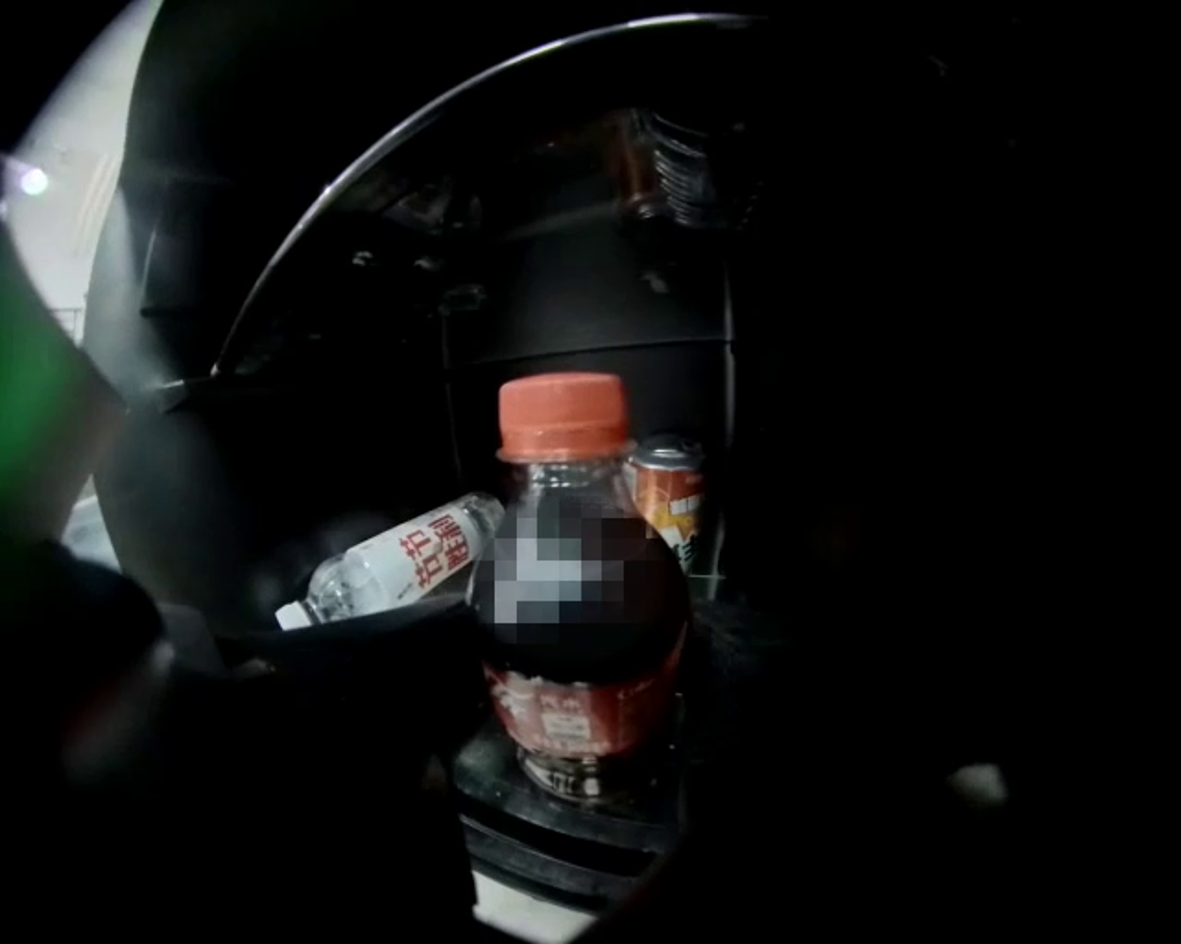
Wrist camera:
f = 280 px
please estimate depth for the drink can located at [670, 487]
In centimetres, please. ~20.7 centimetres
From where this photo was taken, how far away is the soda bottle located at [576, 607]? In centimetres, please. ~6.1 centimetres
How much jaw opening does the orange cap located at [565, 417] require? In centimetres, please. ~2.0 centimetres
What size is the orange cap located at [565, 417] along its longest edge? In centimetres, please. ~3.1 centimetres
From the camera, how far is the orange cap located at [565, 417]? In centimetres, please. ~6.1 centimetres
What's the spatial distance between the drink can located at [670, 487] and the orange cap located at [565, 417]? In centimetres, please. ~16.7 centimetres
